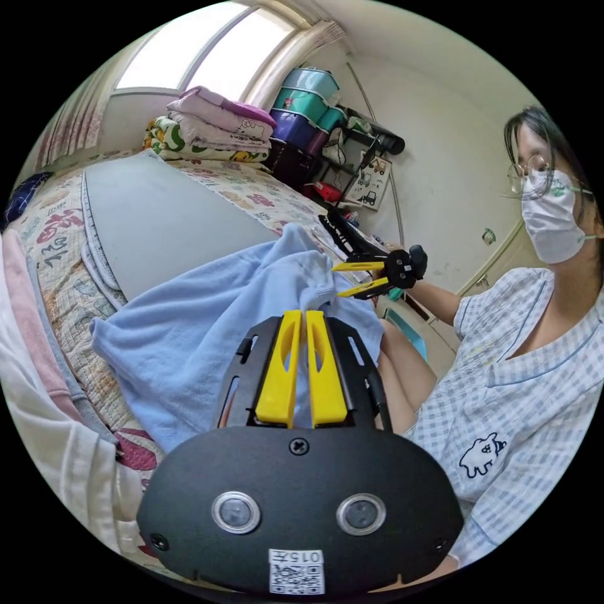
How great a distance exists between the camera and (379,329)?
48.9 cm

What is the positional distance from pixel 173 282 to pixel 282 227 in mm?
500

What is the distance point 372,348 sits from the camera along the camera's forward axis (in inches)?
15.83

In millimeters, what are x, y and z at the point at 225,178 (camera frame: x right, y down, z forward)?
(-439, -729, 778)

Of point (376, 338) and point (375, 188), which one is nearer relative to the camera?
point (376, 338)

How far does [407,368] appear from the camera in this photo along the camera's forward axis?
1.499 feet

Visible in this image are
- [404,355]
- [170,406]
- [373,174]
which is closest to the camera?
[170,406]

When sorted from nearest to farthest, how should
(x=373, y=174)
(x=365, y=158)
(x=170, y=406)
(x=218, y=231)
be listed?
(x=170, y=406), (x=218, y=231), (x=365, y=158), (x=373, y=174)

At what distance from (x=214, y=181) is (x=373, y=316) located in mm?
943

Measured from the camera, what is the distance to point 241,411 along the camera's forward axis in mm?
61

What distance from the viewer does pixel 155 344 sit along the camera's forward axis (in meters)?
0.188

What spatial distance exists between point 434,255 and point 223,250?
8.237ft

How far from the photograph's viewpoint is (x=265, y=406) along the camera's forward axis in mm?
64

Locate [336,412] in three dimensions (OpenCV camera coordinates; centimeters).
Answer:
(1.3, 4.1, 6.2)

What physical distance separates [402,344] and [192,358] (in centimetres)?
56.6

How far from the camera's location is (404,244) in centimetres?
203.4

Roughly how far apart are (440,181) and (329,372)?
2662 millimetres

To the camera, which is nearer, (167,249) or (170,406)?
(170,406)

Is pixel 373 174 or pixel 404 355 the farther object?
pixel 373 174

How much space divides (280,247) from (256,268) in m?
0.081

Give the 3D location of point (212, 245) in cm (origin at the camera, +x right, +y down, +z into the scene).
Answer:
(-21.4, -14.8, 36.7)

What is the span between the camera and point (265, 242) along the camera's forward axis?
470 millimetres

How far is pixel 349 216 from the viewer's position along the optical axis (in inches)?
78.66
